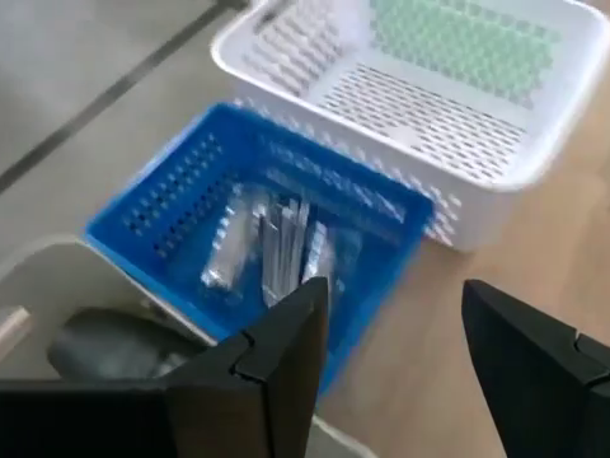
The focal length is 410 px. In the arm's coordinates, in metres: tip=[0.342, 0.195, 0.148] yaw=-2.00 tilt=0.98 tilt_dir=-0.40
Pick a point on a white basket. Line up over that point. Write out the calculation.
White basket: pixel (440, 87)
Where the gripper would land: (393, 416)
Offset right in the picture ≈ 0.047 m
Offset up in the picture ≈ 0.235 m
Picture right, in the arm's axes = (cos(yaw), sin(yaw)) = (cos(-2.00), sin(-2.00)) = (-0.416, -0.909)
Picture up, in the arm's axes = (-sin(yaw), cos(yaw)) = (0.909, -0.416)
Move = offset right * picture right + offset up * picture up = 0.047 * (-0.416, -0.909) + 0.235 * (0.909, -0.416) = (0.194, -0.140) m
Goal = tip + move = (0.342, 0.195) + (0.194, -0.140) = (0.536, 0.055) m
Distance to move = sqrt(0.194^2 + (-0.140)^2) = 0.239 m
Lined up before moving (within 0.02 m)? 0.239 >= 0.02, so no
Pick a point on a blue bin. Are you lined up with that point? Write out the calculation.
Blue bin: pixel (151, 230)
Where the gripper would land: (393, 416)
Offset right in the picture ≈ -0.139 m
Offset up in the picture ≈ 0.094 m
Picture right, in the arm's axes = (cos(yaw), sin(yaw)) = (cos(-2.00), sin(-2.00)) = (-0.416, -0.909)
Picture up, in the arm's axes = (-sin(yaw), cos(yaw)) = (0.909, -0.416)
Move = offset right * picture right + offset up * picture up = -0.139 * (-0.416, -0.909) + 0.094 * (0.909, -0.416) = (0.143, 0.087) m
Goal = tip + move = (0.342, 0.195) + (0.143, 0.087) = (0.485, 0.282) m
Distance to move = sqrt(0.143^2 + 0.087^2) = 0.167 m
Lined up (within 0.02 m)? 0.167 >= 0.02, so no
